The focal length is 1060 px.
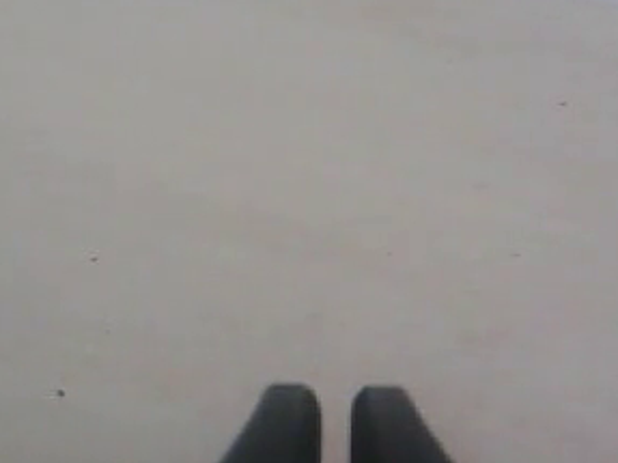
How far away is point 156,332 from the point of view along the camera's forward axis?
358mm

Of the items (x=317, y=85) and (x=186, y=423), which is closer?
(x=186, y=423)

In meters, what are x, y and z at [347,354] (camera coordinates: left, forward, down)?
(-0.013, 0.358, 0.042)

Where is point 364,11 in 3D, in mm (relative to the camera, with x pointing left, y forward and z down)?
(-30, 565, -118)

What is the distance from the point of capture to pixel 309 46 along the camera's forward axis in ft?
1.733

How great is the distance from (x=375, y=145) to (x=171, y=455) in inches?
7.59

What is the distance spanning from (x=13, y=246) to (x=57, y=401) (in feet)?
0.255

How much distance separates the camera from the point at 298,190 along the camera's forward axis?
0.430m

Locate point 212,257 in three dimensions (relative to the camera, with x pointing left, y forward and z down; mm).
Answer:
(36, 392, 9)

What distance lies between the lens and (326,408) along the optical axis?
338mm

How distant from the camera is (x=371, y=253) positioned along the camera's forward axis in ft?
1.320

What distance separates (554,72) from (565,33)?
0.045 metres

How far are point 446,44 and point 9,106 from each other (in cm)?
22.2

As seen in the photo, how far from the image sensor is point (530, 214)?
434 mm

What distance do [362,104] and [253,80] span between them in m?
0.053

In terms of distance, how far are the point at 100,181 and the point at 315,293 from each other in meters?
0.103

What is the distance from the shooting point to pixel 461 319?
37.8 cm

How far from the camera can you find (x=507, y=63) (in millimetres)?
537

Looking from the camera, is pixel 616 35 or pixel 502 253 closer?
pixel 502 253

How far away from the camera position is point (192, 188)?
424 millimetres
